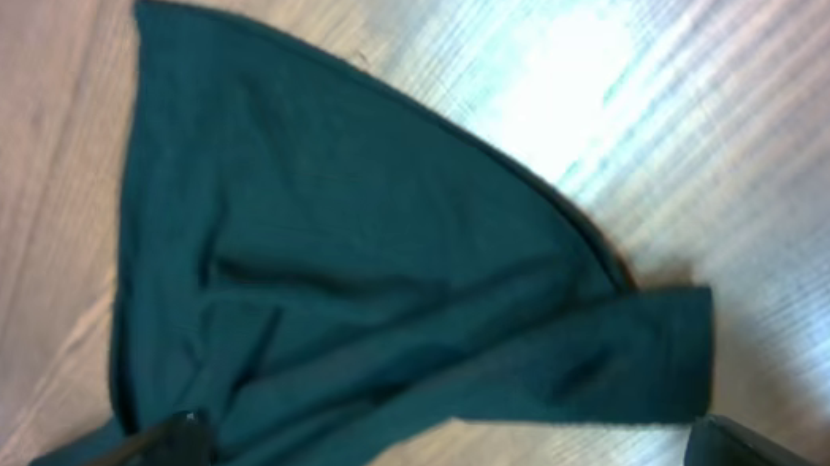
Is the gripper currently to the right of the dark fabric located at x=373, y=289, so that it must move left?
yes

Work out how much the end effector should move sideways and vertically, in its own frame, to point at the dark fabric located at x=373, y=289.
Shift 0.045 m left and 0.074 m down.

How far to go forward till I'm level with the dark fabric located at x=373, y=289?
Around 0.195 m forward.

